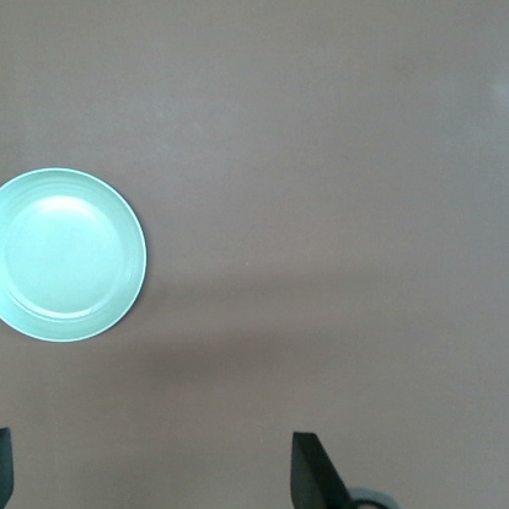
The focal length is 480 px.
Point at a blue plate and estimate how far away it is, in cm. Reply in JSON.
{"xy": [57, 239], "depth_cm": 55.7}
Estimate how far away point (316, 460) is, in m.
0.127
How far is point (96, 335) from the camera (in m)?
0.577
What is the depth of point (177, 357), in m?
0.582
